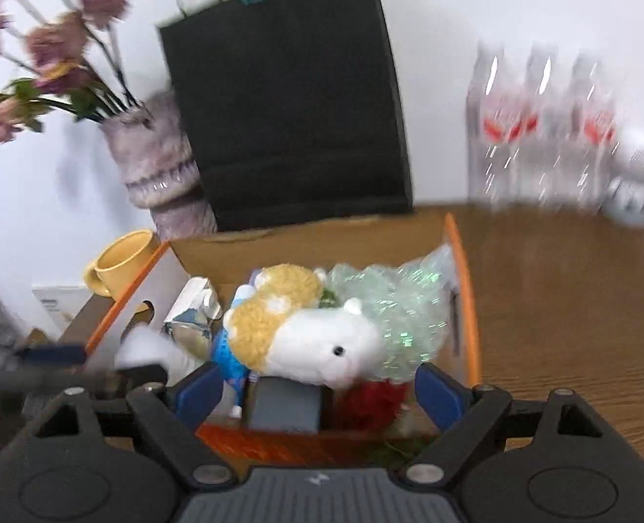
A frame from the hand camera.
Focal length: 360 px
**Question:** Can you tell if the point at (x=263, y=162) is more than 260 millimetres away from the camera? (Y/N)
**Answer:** Y.

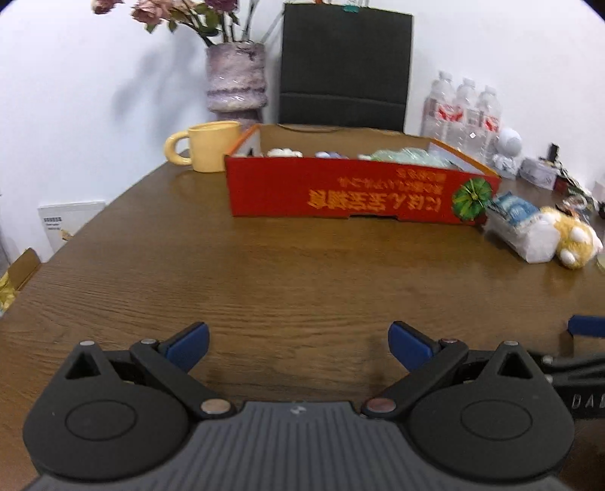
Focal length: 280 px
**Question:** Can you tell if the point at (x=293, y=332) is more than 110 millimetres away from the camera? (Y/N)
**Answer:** Y.

